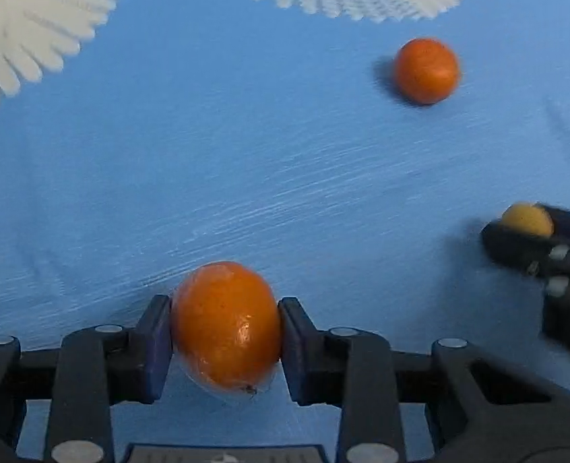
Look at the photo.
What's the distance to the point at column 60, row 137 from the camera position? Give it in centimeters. 22.5 centimeters.
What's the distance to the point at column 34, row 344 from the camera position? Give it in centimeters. 17.8 centimeters.
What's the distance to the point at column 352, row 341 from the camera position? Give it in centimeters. 10.4 centimeters.
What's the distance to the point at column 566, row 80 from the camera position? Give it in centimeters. 31.5 centimeters.
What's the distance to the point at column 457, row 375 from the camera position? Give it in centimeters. 8.7 centimeters.
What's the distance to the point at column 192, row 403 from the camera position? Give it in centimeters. 18.1 centimeters.
